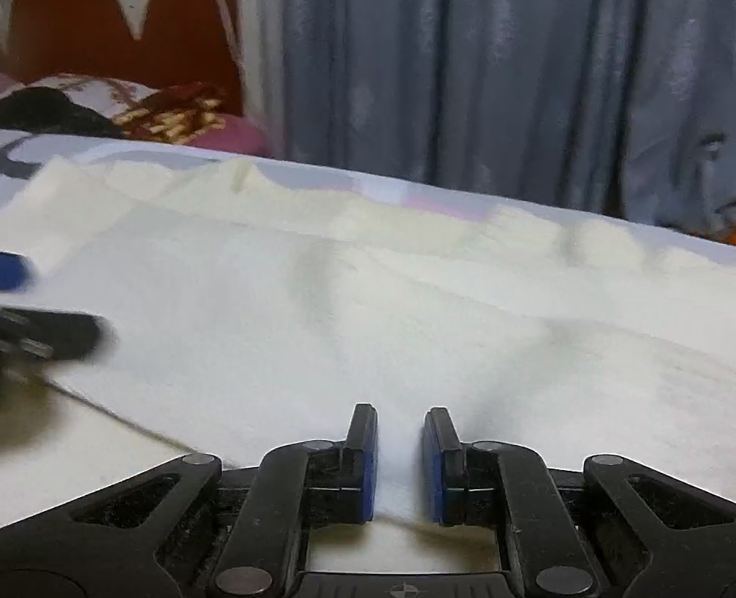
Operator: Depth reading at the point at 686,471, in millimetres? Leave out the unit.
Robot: 131
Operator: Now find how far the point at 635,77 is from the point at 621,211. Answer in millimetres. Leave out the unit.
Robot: 274
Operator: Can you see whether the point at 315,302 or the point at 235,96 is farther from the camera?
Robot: point at 235,96
